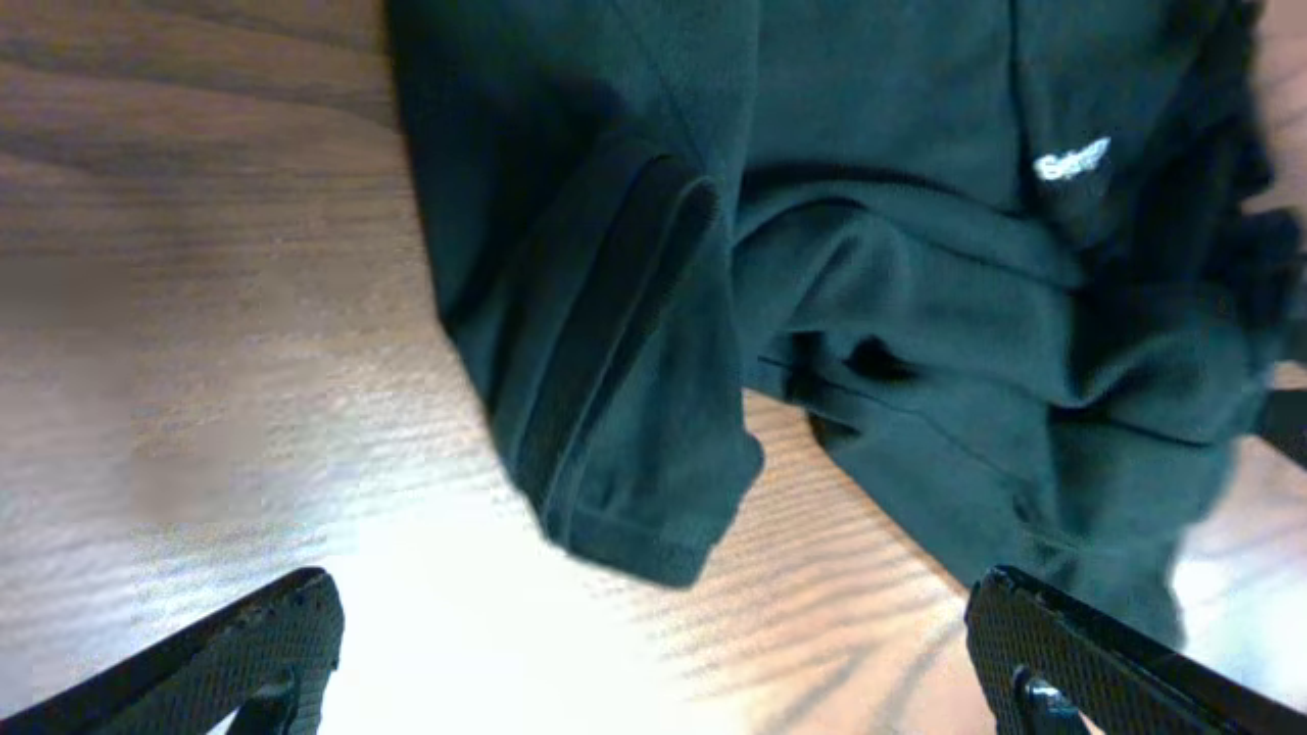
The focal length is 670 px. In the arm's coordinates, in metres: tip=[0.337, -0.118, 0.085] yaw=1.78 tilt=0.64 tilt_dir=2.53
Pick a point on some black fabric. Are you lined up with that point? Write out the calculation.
Black fabric: at (864, 207)
Spot straight below the gripper: (481, 477)
Offset right in the picture ≈ 0.111 m
Offset up in the picture ≈ 0.080 m
Picture right, in the arm's axes = (cos(yaw), sin(yaw)) = (cos(1.78), sin(1.78)) = (-0.208, 0.978)
Picture up, in the arm's axes = (-sin(yaw), cos(yaw)) = (-0.978, -0.208)
Move = offset right * picture right + offset up * picture up = 0.111 * (-0.208, 0.978) + 0.080 * (-0.978, -0.208) = (-0.101, 0.092) m
Goal = tip + move = (0.337, -0.118) + (-0.101, 0.092) = (0.236, -0.026) m
Distance to move = sqrt((-0.101)^2 + 0.092^2) = 0.137 m
Lined up (within 0.02 m)? 0.137 >= 0.02, so no
